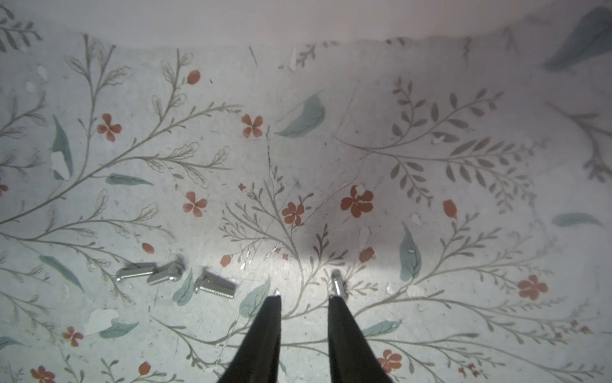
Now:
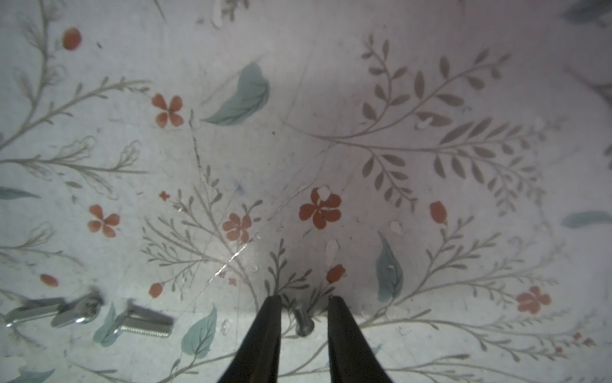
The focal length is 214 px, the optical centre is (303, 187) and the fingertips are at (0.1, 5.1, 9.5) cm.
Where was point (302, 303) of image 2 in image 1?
[339, 278]
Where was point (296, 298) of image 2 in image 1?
[334, 273]
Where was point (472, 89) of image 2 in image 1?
[475, 116]
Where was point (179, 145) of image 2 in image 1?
[257, 150]
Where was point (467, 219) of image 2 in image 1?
[473, 215]
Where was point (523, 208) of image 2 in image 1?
[519, 208]
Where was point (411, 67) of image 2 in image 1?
[428, 100]
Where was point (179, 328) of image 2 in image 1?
[240, 294]
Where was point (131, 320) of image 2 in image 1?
[206, 283]
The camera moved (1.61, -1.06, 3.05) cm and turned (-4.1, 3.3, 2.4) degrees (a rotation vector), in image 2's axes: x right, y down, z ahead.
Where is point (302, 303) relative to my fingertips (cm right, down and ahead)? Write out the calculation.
Match in image 1: (339, 278)
Lens distortion: small
With the camera's turn undone = (339, 278) rotated by (4.1, -3.3, -2.4) degrees = (329, 258)
Parallax in y = 258 - 303 = -45 px
Pixels from centre = 258 - 187 = 71 px
Depth = (focal length * move down - pixels from centre * move ahead) / parallax = (214 * (-1.06) - 71 * 3.05) / (-45) = (-226.84 - 216.55) / (-45) = -443.39 / (-45) = 9.9 cm
Right of the camera ≈ 0.0 cm
Down from the camera ≈ 5.0 cm
From the fingertips = (right, down, depth) - fingertips = (0.0, 5.0, 9.9) - (0.1, 5.1, 9.5) = (-0.1, -0.1, 0.4) cm
Would closing now pinch that exact spot? yes
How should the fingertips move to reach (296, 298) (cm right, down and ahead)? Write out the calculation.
Match in image 1: (334, 273)
Lens distortion: small
With the camera's turn undone = (334, 273) rotated by (4.1, -3.3, -2.4) degrees = (324, 254)
Parallax in y = 254 - 298 = -44 px
Pixels from centre = 254 - 187 = 67 px
Depth = (focal length * move down - pixels from centre * move ahead) / parallax = (214 * (-1.06) - 67 * 3.05) / (-44) = (-226.84 - 204.35) / (-44) = -431.19 / (-44) = 9.8 cm
Right of the camera ≈ -0.3 cm
Down from the camera ≈ 4.7 cm
From the fingertips = (right, down, depth) - fingertips = (-0.3, 4.7, 9.8) - (0.1, 5.1, 9.5) = (-0.4, -0.4, 0.3) cm
Would closing now pinch that exact spot? yes
